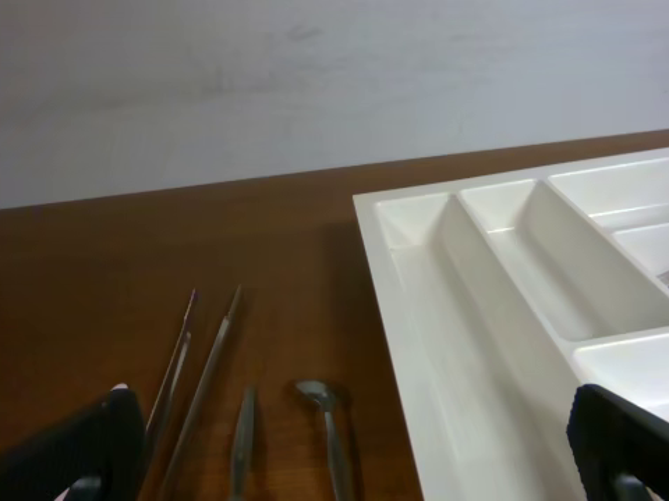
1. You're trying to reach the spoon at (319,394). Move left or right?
left
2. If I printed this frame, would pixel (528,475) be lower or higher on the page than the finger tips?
lower
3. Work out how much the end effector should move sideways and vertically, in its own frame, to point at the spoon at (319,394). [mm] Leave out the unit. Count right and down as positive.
-26, 142
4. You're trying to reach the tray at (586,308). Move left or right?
right
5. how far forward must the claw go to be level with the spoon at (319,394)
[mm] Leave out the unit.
154
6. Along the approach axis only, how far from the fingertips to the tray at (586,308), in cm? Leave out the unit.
21.7
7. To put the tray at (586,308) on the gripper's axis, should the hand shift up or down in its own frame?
down
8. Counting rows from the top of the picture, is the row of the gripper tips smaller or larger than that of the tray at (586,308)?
larger
